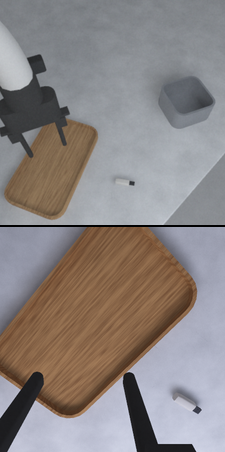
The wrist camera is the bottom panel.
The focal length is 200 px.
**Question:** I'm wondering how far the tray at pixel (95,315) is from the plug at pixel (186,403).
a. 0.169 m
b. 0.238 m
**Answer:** a

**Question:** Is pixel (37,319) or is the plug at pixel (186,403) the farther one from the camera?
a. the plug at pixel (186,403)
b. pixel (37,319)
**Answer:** a

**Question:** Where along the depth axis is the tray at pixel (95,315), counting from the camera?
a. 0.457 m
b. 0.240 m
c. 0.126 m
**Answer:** b

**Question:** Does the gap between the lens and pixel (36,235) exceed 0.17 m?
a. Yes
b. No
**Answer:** a

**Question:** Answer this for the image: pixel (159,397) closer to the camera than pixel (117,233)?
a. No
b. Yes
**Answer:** a

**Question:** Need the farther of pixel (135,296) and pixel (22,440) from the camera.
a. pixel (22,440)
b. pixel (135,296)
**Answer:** a

